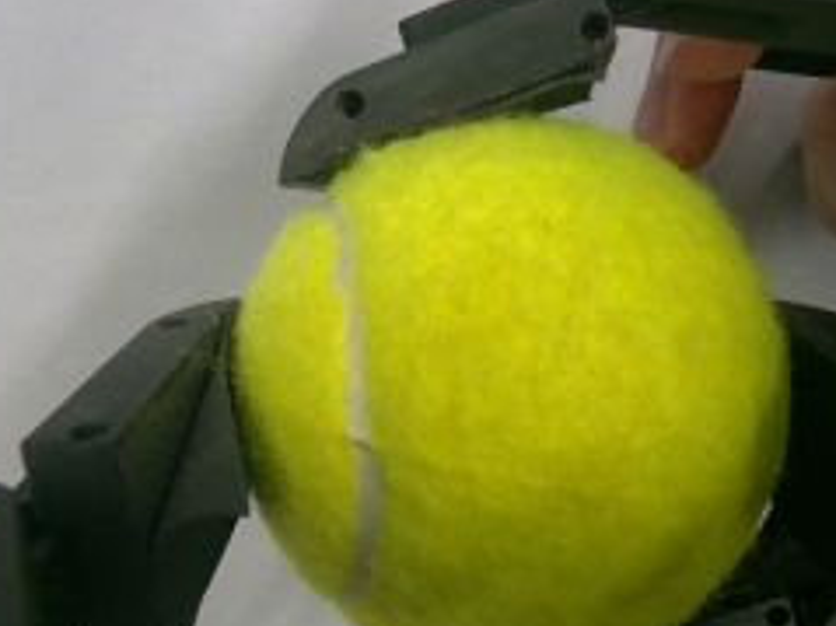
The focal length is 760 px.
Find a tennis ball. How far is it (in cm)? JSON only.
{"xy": [512, 361], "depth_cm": 7.5}
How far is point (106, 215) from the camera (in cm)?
15.5
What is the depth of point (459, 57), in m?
0.09
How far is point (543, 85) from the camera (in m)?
0.09
